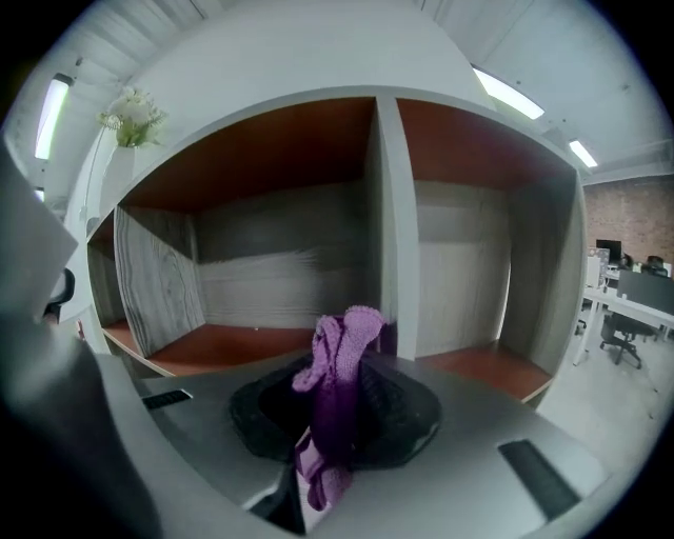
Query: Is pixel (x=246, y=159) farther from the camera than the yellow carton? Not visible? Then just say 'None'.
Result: None
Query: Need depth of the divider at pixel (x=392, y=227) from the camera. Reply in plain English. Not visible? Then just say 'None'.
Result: The divider at pixel (x=392, y=227) sits about 8.1 centimetres away.
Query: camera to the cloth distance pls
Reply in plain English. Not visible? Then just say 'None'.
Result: Estimated at 8.7 centimetres.
